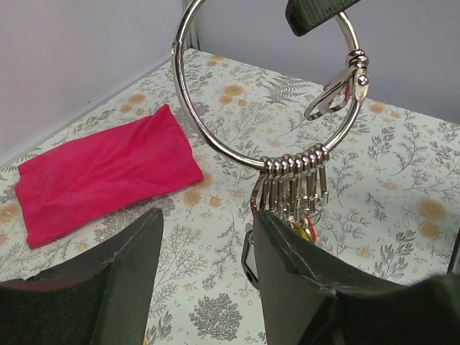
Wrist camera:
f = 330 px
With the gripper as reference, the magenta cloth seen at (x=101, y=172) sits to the left.
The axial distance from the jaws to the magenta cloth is 0.280 metres.
